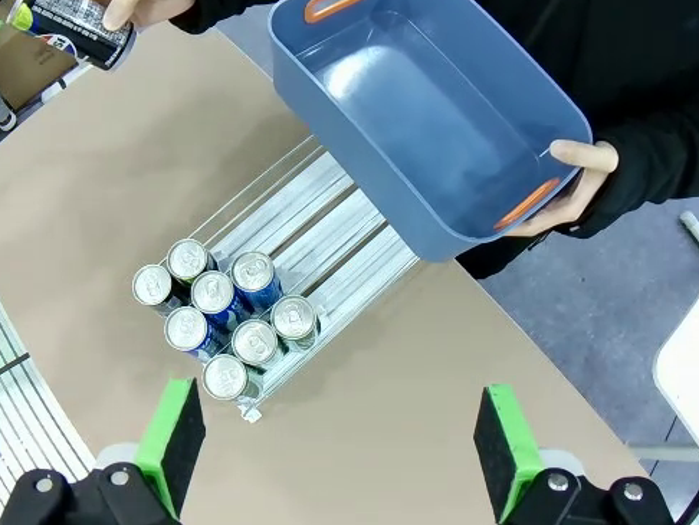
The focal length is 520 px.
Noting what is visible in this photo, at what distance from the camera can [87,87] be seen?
32.90 inches

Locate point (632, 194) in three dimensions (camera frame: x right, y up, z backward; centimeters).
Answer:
(28.7, 6.7, -46.8)

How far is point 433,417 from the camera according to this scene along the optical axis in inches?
27.17

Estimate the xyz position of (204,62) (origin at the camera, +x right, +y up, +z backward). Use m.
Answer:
(-0.256, 0.357, -0.852)

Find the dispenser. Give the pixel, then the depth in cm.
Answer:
(318, 202), 77.2 cm

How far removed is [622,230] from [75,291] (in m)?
1.822

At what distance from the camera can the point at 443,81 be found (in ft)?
1.779

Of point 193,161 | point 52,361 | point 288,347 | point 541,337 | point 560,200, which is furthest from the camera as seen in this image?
point 541,337

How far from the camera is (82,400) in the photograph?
68.1 cm

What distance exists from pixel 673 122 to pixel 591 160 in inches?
6.84

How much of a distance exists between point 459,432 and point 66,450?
0.663m

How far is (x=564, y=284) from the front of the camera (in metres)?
1.737

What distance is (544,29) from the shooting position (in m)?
0.536

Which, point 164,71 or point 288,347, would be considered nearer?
point 288,347

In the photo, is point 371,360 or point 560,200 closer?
point 560,200

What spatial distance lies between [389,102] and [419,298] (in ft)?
1.011

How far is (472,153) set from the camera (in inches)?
20.71

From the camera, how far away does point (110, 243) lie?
0.751m
